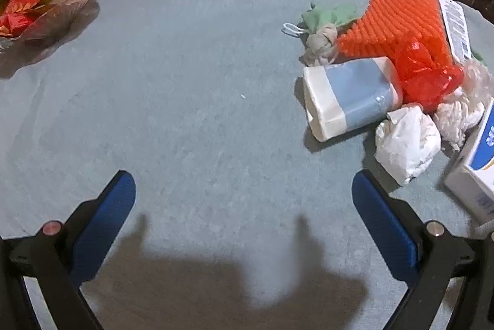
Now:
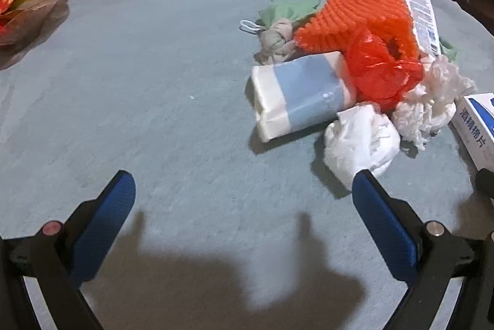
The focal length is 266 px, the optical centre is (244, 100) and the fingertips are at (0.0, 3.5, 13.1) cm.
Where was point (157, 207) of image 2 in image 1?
[216, 204]
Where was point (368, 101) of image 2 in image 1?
[414, 103]
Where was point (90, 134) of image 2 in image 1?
[135, 132]
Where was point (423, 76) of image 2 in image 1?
[463, 79]
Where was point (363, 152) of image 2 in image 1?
[414, 149]
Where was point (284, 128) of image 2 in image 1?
[340, 128]
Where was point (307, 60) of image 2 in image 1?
[357, 64]
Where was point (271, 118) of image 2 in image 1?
[330, 119]
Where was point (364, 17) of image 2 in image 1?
[407, 25]
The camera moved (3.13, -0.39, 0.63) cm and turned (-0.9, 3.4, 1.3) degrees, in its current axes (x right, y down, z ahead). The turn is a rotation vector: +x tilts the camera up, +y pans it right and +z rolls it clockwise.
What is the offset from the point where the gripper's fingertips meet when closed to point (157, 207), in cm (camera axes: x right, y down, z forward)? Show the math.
Match in image 1: (216, 204)
Lens distortion: too large to triangulate
Estimated depth ≈ 16.2 cm
Right of the camera ≈ -5.9 cm
Down from the camera ≈ 7.2 cm
From the fingertips = (right, down, depth) - fingertips = (-5.9, 7.2, 16.2) - (0.0, 3.5, 13.1) = (-5.9, 3.7, 3.1) cm
Would the fingertips close on that exact spot? no
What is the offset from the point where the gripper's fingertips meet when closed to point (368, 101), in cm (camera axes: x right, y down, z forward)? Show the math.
Match in image 1: (414, 103)
Lens distortion: too large to triangulate
Estimated depth ≈ 17.0 cm
Right of the camera ≈ 8.5 cm
Down from the camera ≈ 0.1 cm
From the fingertips = (right, down, depth) - fingertips = (8.5, 0.1, 17.0) - (0.0, 3.5, 13.1) = (8.5, -3.4, 3.9) cm
Would the fingertips close on that exact spot? no
